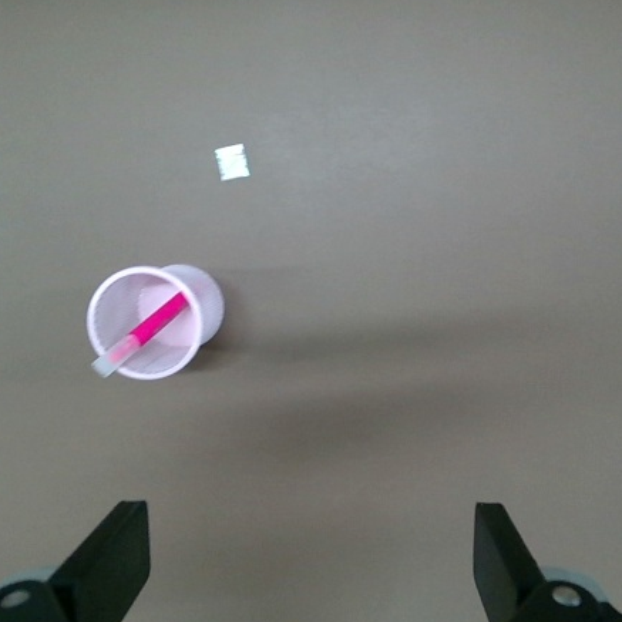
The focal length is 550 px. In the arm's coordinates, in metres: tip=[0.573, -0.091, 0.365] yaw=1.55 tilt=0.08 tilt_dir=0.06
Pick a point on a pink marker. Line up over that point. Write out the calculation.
Pink marker: pixel (131, 343)
Going straight down, the gripper lands at: (335, 307)
Gap right in the image: about -0.161 m
Gap up in the image: about -0.010 m
Image right, in the arm's axes = (cos(yaw), sin(yaw)) = (cos(1.55), sin(1.55)) = (0.021, 1.000)
Image up, in the arm's axes = (-sin(yaw), cos(yaw)) = (-1.000, 0.021)
Move = gap right * image right + gap up * image up = -0.161 * (0.021, 1.000) + (-0.010) * (-1.000, 0.021) = (0.007, -0.161) m
New position = tip + move = (0.573, -0.091) + (0.007, -0.161) = (0.580, -0.252) m
Length of the move = sqrt(0.007^2 + (-0.161)^2) = 0.161 m
Lined up to begin with (within 0.02 m)? 0.161 >= 0.02, so no
